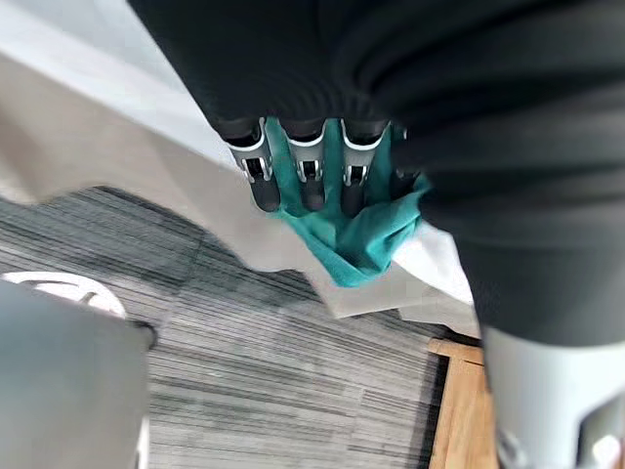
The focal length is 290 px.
If I'm looking through this camera, how far away is the spot at (277, 55)? Reply in plain English. The spot at (277, 55) lies at roughly 63 millimetres from the camera.
At what distance from the camera does the spot at (486, 61) appear? Reply in plain English. The camera depth at the spot at (486, 61) is 44 millimetres.
Measured from the camera, is the spot at (126, 90) farther than the spot at (185, 27)? Yes
Is the camera closer to the spot at (302, 407) than to the spot at (520, 446)? No
What's the length of the vector from the spot at (277, 55) to the spot at (520, 446)? Reply in plain English. The Euclidean distance from the spot at (277, 55) to the spot at (520, 446) measures 100 millimetres.
Range to the spot at (179, 360)? Reply in plain English. Seen from the camera, the spot at (179, 360) lies at a depth of 669 millimetres.
